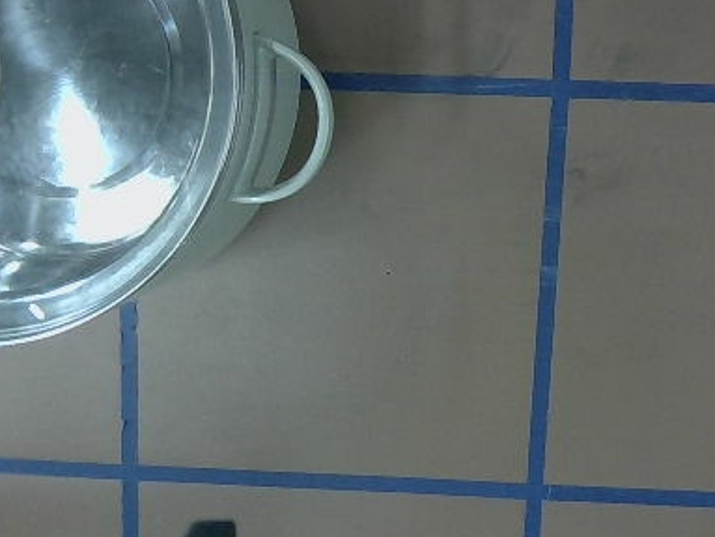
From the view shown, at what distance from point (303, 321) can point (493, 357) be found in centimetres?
11.2

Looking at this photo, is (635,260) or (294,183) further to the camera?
(635,260)

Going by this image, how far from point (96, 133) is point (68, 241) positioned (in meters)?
0.049

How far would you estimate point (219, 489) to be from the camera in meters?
0.536

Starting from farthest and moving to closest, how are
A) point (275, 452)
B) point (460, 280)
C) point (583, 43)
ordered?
point (275, 452) → point (460, 280) → point (583, 43)

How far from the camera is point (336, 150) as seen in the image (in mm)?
486

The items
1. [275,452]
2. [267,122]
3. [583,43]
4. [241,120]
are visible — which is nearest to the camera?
[241,120]

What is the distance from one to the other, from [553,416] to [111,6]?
323 mm

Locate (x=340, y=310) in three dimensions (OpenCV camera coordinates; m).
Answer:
(-0.009, 0.024, 0.505)

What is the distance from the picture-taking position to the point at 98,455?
1.775 ft

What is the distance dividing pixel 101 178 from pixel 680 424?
1.126 feet

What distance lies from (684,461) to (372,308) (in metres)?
0.203

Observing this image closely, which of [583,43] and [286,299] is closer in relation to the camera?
[583,43]

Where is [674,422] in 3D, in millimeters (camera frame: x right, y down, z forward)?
(184, 90, 494)

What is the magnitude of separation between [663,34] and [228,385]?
31.9cm

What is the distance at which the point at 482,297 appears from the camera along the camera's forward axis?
49.3 centimetres

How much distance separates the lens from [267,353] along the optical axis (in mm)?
515

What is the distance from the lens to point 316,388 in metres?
0.516

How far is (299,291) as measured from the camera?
50.5 centimetres

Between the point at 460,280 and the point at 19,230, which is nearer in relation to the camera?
the point at 19,230

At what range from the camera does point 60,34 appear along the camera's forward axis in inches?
15.06

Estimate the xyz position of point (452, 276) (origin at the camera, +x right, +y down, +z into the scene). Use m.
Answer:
(0.054, 0.005, 0.493)

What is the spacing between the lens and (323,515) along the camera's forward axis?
0.532 metres
